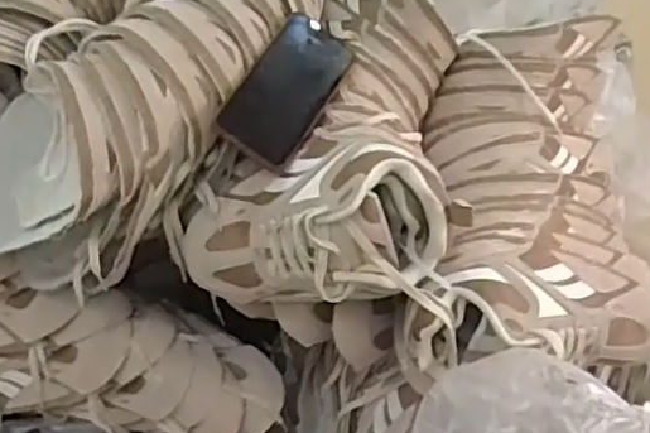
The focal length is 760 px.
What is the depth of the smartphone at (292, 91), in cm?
70.9
